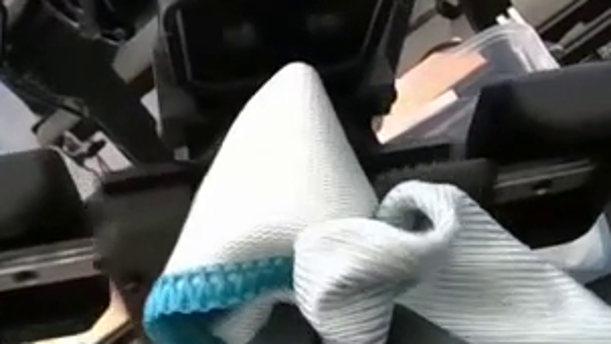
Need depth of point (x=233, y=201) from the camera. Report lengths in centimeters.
Depth: 10.8 cm.
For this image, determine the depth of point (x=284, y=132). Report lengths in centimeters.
Somewhere near 11.6 cm.
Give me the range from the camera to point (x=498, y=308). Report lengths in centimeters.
Around 10.8 cm.
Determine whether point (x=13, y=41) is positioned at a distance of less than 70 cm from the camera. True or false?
true
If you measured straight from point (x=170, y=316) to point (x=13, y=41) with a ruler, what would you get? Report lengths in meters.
That's roughly 0.415 m.
